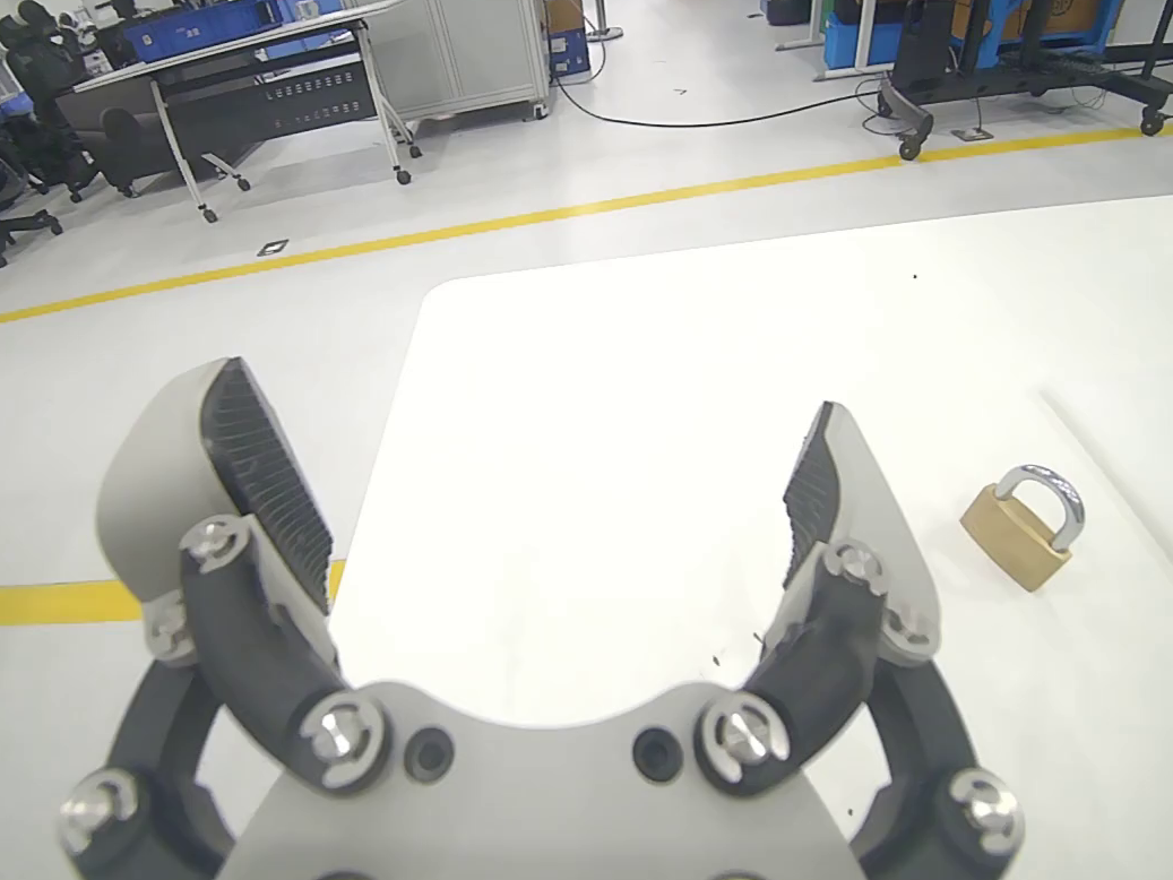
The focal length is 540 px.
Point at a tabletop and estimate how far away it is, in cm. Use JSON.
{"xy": [645, 374], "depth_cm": 39.4}
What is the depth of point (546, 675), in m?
0.265
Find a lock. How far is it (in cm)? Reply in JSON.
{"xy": [1023, 537], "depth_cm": 24.5}
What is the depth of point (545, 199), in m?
2.113
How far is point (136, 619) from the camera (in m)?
1.108
